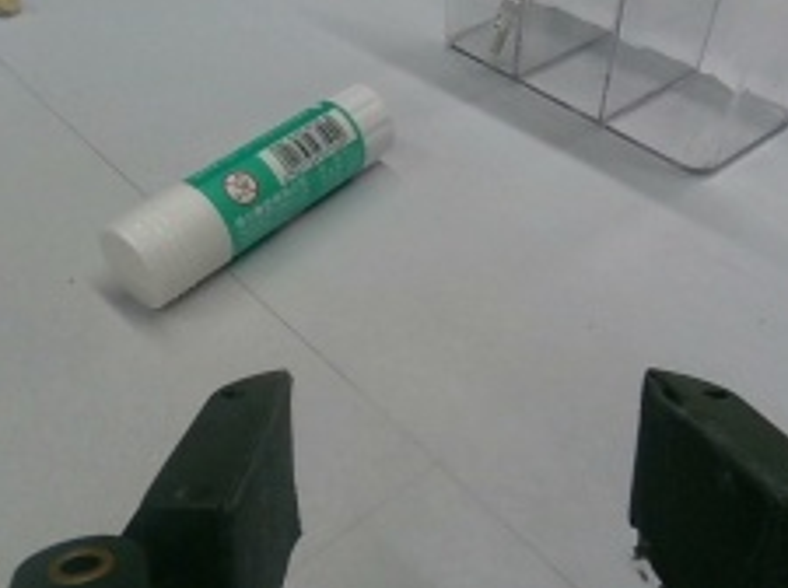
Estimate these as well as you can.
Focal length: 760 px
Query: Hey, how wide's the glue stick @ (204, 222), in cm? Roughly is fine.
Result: roughly 2 cm
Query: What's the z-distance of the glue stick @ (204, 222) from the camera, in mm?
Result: roughly 204 mm
